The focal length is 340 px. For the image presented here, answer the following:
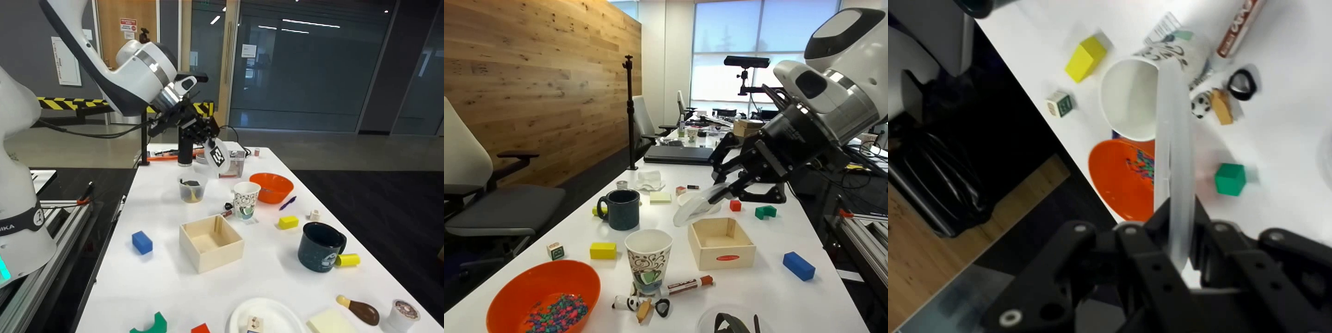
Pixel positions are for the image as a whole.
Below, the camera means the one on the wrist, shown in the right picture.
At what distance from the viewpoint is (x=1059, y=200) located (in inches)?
104.00

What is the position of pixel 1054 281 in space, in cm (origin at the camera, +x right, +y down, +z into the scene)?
(-1.6, 3.3, 9.7)

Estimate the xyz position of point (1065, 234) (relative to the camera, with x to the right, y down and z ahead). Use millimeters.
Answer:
(-15, 24, 118)

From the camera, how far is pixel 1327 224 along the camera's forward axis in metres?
0.409

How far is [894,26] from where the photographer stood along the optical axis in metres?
1.341

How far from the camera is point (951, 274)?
1823 millimetres

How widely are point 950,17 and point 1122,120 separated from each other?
1.058 metres

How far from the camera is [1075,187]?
2381 mm

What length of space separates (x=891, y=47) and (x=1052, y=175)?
1.174 metres

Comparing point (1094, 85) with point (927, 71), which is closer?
point (1094, 85)

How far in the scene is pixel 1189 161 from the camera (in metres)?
0.131

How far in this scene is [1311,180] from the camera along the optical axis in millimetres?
386

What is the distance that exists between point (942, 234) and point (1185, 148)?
1.808 meters

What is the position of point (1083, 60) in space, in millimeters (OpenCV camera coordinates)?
(-36, -143, 461)

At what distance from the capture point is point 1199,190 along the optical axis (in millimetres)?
514

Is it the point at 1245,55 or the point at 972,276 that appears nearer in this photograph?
the point at 1245,55

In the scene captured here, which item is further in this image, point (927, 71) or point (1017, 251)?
point (1017, 251)

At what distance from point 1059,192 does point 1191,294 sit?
2519mm

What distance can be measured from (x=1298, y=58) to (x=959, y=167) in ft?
5.325

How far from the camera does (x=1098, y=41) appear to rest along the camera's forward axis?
46.6 centimetres

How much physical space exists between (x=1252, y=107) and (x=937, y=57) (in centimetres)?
134.5

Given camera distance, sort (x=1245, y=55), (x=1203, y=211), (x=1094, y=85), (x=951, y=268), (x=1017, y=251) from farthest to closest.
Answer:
(x=1017, y=251)
(x=951, y=268)
(x=1094, y=85)
(x=1245, y=55)
(x=1203, y=211)

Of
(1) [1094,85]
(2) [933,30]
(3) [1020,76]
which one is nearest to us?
(1) [1094,85]
